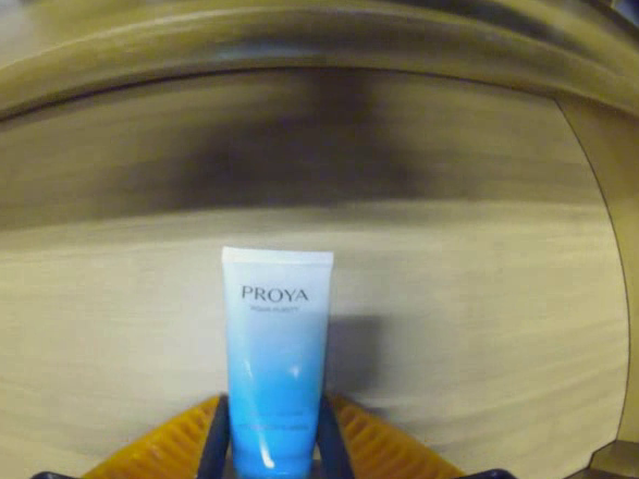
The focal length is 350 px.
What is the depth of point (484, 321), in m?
0.14
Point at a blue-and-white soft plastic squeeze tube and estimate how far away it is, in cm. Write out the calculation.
Pixel: (275, 357)
Endpoints: (228, 378), (322, 383)
Span in pixels = sqrt((322 - 228)^2 + (383 - 378)^2) = 94 px
True span: about 3.1 cm
Depth = focal length * true span / span in pixels = 350 * 3.1 / 94 = 11.5 cm
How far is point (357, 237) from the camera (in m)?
0.14
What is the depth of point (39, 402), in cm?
13.3
